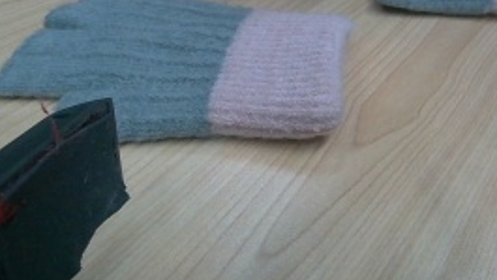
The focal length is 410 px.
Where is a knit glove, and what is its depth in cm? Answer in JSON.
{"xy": [207, 68], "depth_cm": 18.3}
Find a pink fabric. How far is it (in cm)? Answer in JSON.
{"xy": [276, 91], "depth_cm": 16.5}
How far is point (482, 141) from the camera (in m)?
0.17
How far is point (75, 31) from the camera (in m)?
0.21
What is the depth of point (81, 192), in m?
0.07
